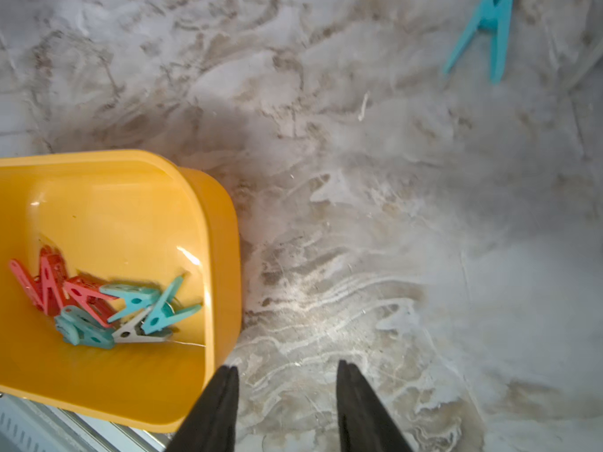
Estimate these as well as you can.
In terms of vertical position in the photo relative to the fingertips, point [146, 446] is further down.
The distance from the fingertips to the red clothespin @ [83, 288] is 24.8 cm.
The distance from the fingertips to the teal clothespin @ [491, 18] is 19.6 cm.
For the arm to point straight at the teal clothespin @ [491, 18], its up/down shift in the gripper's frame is 10.3 cm up.
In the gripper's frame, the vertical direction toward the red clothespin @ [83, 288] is down.
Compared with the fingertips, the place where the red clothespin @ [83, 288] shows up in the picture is higher.
